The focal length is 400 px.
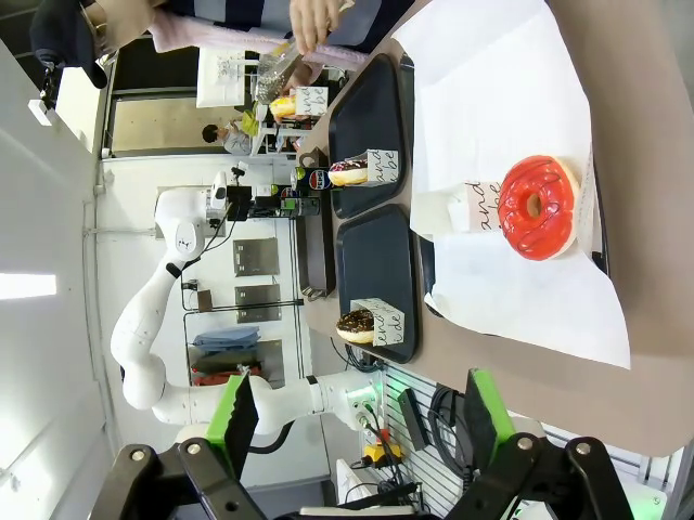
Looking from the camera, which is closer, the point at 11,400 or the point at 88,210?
the point at 11,400

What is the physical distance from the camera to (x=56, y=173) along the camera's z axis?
2467 mm

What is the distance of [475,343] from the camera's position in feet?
1.581

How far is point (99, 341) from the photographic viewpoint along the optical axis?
303.9cm

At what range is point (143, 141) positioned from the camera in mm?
3280

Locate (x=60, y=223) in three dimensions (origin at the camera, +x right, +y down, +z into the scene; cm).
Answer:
(-220.1, -38.1, 254.1)

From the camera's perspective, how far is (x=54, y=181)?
2.435 meters

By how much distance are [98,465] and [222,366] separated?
4.834 feet

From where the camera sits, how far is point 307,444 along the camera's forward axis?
328.3cm

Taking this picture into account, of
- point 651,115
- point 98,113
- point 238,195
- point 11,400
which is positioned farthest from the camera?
point 98,113

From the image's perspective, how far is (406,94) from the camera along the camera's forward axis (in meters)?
0.558

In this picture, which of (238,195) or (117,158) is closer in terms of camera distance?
(238,195)

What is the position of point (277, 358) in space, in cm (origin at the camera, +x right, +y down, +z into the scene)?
(-57.9, 77.4, 348.5)

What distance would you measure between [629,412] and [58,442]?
313.2cm

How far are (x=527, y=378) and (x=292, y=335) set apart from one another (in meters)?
3.216

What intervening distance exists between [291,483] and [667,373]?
11.799ft

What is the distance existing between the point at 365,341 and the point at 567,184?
423 mm

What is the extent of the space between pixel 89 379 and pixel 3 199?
1.687 metres

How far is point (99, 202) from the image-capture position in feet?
10.395

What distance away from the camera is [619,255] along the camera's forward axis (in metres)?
0.285

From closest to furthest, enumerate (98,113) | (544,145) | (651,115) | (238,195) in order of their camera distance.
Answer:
(651,115), (544,145), (238,195), (98,113)

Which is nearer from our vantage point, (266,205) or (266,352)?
(266,205)

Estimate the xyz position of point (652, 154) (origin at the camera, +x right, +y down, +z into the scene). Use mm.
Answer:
(252, -96, 239)
